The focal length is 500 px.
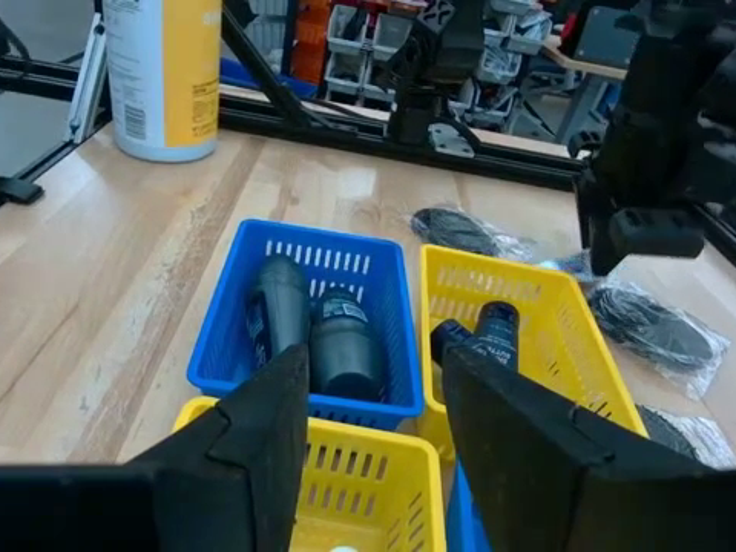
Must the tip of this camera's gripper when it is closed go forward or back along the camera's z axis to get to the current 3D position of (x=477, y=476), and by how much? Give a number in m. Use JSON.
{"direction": "back", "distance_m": 0.020}

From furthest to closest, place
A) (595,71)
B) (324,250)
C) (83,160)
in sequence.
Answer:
(595,71)
(83,160)
(324,250)

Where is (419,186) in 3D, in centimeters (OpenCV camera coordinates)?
(5.7, -10.3, 57.8)

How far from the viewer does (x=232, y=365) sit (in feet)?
0.935

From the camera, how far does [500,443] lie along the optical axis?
80 millimetres

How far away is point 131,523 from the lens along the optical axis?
34 millimetres

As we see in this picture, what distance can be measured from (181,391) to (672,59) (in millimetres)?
385

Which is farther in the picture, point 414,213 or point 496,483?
point 414,213

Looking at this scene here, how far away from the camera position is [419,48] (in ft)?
1.806

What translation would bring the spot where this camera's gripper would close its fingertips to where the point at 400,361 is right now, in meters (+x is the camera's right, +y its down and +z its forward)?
(0.016, 0.027, 0.161)

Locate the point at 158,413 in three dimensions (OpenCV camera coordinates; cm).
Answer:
(-11.7, 7.6, 26.6)

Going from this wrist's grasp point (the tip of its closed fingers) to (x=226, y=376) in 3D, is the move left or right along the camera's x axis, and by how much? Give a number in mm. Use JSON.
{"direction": "left", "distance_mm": 82}

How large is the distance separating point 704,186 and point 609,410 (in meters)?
0.209

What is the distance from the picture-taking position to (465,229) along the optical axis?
1.642 ft

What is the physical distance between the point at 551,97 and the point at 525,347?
155.22 inches

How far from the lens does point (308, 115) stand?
60.6cm

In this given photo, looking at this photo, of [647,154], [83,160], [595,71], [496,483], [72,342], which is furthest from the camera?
[595,71]

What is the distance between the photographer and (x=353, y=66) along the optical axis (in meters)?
2.167

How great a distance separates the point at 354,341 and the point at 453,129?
467 millimetres

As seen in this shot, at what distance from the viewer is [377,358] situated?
281 mm

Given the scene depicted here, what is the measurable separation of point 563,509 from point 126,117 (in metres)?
0.523

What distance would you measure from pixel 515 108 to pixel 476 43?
1867 millimetres

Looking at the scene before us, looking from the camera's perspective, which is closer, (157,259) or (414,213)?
(157,259)

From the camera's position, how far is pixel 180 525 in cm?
3.7

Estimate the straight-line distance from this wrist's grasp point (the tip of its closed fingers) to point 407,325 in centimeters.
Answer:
17.4

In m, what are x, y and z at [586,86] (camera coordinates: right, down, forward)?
(1.005, -0.878, 2.390)

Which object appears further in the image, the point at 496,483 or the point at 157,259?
the point at 157,259
